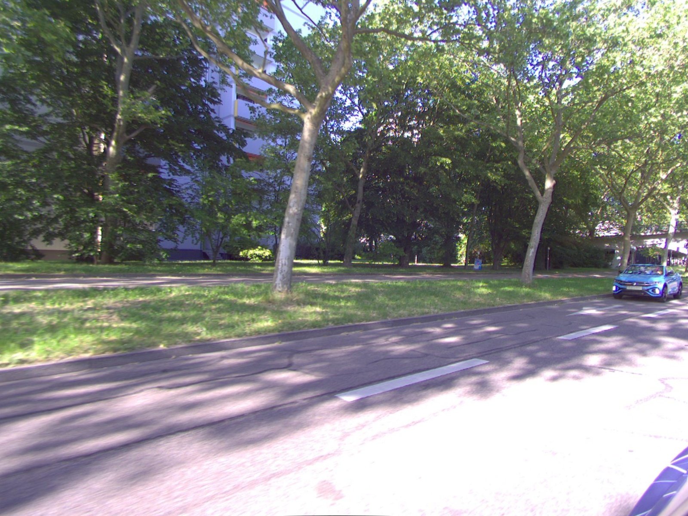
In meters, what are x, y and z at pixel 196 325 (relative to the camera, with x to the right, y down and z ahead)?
(-2.62, 1.15, 7.55)

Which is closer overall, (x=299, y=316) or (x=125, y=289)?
(x=299, y=316)

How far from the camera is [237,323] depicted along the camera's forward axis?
25.7 ft

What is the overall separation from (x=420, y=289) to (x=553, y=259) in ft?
115

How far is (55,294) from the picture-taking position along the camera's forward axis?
8873 millimetres

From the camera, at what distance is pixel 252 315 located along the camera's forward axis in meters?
8.67

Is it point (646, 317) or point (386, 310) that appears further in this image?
point (646, 317)

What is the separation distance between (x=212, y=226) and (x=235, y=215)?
1362 mm

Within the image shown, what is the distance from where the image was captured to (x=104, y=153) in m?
17.4

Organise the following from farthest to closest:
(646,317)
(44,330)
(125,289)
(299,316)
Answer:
1. (646,317)
2. (125,289)
3. (299,316)
4. (44,330)

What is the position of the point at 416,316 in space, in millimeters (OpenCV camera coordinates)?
(1741, 1339, 10282)

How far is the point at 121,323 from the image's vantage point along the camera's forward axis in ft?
24.1

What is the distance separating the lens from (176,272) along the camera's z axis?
15.3m

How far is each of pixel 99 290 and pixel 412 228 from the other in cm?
2023

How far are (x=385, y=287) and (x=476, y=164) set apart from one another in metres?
13.4

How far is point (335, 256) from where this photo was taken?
1605 inches

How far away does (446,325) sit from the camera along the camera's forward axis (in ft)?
31.7

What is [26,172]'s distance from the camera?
52.7ft

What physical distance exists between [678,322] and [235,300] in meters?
10.9

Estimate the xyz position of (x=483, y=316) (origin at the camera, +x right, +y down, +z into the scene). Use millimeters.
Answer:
(3639, 1471, 11211)

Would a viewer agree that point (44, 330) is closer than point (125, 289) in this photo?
Yes

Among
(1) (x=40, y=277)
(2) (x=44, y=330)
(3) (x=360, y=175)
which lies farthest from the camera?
(3) (x=360, y=175)

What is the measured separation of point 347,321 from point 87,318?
4.83 metres
